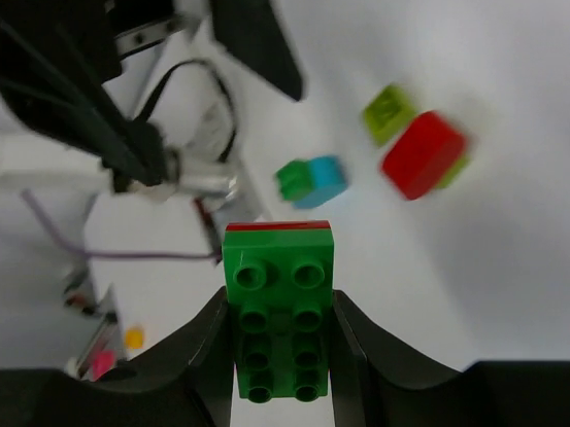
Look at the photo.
Seen from the camera, does the red lego seen at x=430, y=146 have to move closer or farther to get over to the dark green lego seen at x=278, y=269?
Answer: Closer
Is the dark green lego seen at x=278, y=269 closer to the camera or farther from it than the small green brick seen at x=391, y=112?
Answer: Closer
Toward which side of the frame must the red lego seen at x=430, y=146 be moved to get to the dark green lego seen at x=278, y=269? Say left or right.
Answer: Left
